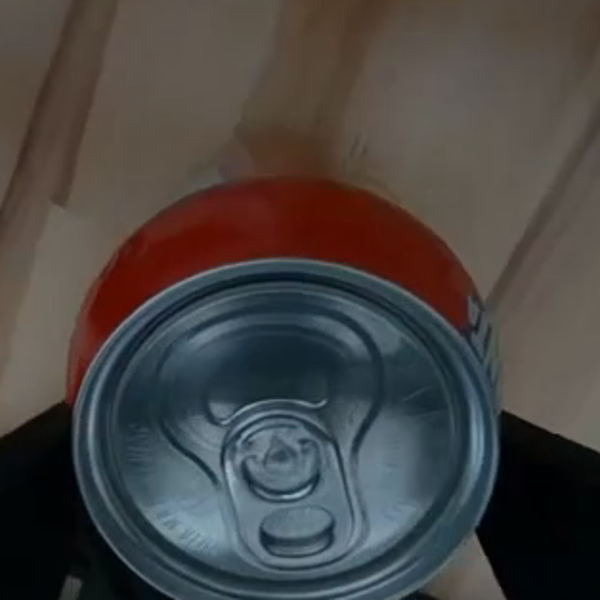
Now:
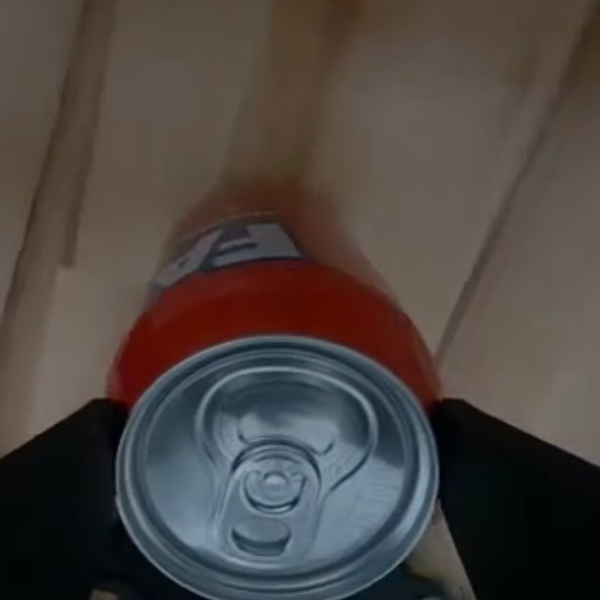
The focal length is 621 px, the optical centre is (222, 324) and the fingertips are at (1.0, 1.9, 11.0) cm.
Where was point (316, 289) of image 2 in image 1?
[343, 207]
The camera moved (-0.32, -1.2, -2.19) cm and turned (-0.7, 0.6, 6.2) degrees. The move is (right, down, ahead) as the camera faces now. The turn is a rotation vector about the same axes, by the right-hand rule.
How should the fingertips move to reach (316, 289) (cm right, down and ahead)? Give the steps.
Same point in image 1: (343, 207)
Lens distortion: small
With the camera's turn undone = (343, 207) rotated by (0.7, -0.6, -6.2) degrees = (323, 187)
Shift in y = 187 − 289 = -102 px
Pixels from centre = 187 − 324 = -137 px
Depth = (focal length × move down − pixels from centre × move ahead) ÷ shift = (621 × (-1.2) − (-137) × (-2.19)) ÷ (-102) = (-745.2 − 300.03) ÷ (-102) = -1045.23 ÷ (-102) = 10.2 cm
Right of the camera = (x − centre x) × depth ÷ focal length = (316 − 222) × 10.2 ÷ 621 = 1.5 cm
Down from the camera = (y − centre y) × depth ÷ focal length = (289 − 324) × 10.2 ÷ 621 = -0.6 cm
Offset = (right, down, depth) − fingertips = (1.5, -0.6, 10.2) − (1.0, 1.9, 11.0) = (0.5, -2.5, -0.8) cm
Would the fingertips close on that exact spot? no
